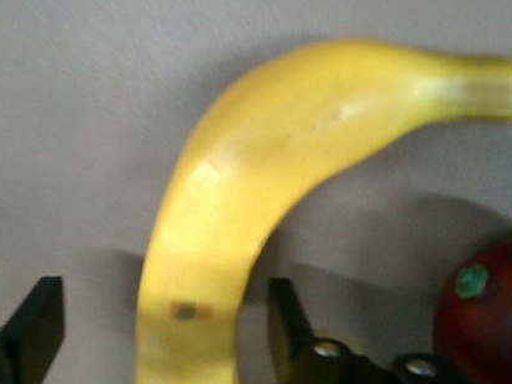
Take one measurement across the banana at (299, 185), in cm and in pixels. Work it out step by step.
True size ≈ 12.2 cm
Endpoints: (136, 360), (426, 52)
Size in the image = sqrt((426 - 136)^2 + (360 - 52)^2) = 423 px
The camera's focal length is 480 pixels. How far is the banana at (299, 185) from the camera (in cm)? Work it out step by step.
Depth = focal length * true size / size in the image = 480 * 12.2 / 423 = 13.8 cm
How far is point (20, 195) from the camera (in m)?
0.19
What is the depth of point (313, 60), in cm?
13.5
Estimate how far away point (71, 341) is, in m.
0.19
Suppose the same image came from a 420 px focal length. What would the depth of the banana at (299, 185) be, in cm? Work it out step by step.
Depth = focal length * true size / size in the image = 420 * 12.2 / 423 = 12.1 cm
